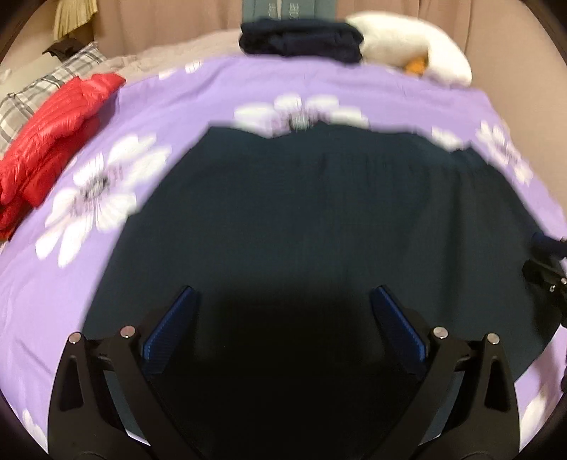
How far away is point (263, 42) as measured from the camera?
15.42 inches

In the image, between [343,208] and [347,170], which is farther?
[347,170]

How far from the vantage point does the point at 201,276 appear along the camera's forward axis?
0.141 meters

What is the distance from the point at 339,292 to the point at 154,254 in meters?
0.141

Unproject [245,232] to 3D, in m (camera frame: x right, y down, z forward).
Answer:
(-0.028, 0.005, 0.164)

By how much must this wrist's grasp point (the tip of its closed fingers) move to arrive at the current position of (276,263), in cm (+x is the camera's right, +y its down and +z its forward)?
(-0.5, -0.9, 1.7)

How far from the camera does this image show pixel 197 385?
9.5 centimetres

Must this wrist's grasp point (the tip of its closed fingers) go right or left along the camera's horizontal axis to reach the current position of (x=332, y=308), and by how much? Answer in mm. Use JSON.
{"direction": "right", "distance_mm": 31}

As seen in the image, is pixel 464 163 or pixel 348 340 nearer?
pixel 348 340

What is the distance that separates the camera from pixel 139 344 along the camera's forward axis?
0.060 meters

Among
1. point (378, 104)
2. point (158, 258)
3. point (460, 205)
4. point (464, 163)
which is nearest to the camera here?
point (158, 258)

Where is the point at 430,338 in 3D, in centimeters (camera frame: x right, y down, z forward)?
(5.7, 4.4, 6.2)

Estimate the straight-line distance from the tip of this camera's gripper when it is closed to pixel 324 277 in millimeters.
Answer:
30

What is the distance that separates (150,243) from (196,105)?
13.25 inches

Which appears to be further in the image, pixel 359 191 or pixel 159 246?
pixel 359 191

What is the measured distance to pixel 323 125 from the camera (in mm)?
265

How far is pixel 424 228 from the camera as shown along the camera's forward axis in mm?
166

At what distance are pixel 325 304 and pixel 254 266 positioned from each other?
0.177 feet

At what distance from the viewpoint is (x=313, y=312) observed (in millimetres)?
126

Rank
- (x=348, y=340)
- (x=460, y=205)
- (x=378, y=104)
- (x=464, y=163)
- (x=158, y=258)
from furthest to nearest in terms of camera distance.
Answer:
(x=378, y=104) > (x=464, y=163) > (x=460, y=205) > (x=158, y=258) > (x=348, y=340)

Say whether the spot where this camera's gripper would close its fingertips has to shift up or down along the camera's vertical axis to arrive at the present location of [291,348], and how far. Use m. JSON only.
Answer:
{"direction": "down", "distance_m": 0.036}

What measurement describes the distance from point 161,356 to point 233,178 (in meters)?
0.164

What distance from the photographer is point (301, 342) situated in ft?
0.374

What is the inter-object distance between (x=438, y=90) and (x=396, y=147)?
42.9 cm

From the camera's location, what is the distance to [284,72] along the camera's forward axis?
1.276 ft

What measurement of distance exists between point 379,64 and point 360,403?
688mm

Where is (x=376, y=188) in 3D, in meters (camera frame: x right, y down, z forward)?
(0.091, -0.036, 0.195)
